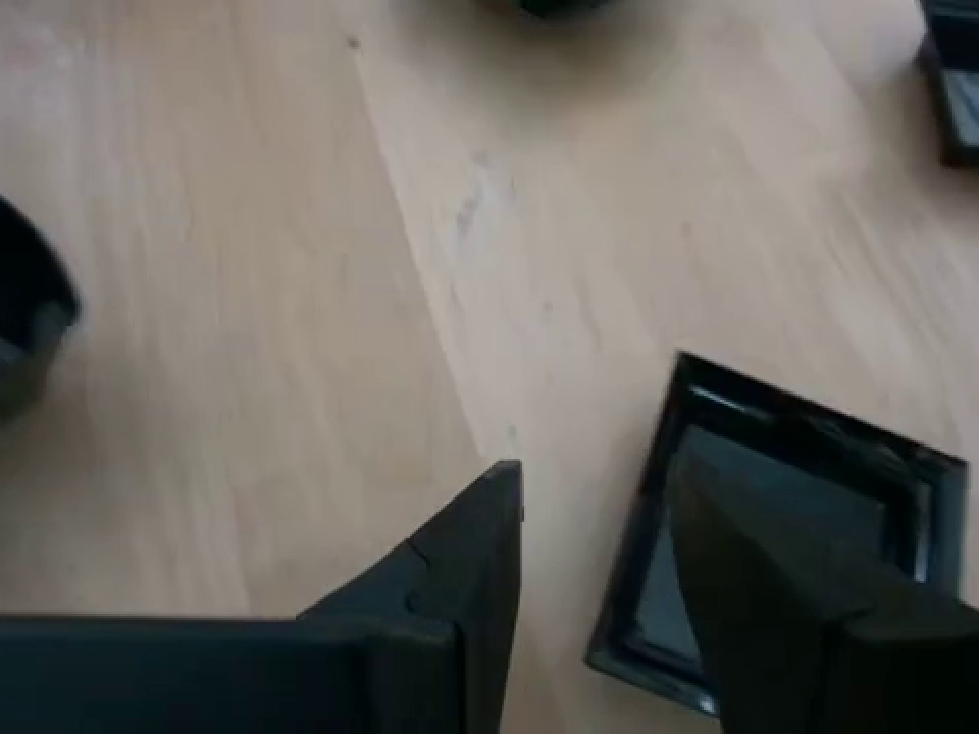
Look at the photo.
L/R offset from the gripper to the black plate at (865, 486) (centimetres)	6.1 right
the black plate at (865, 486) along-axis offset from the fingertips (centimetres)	2.6
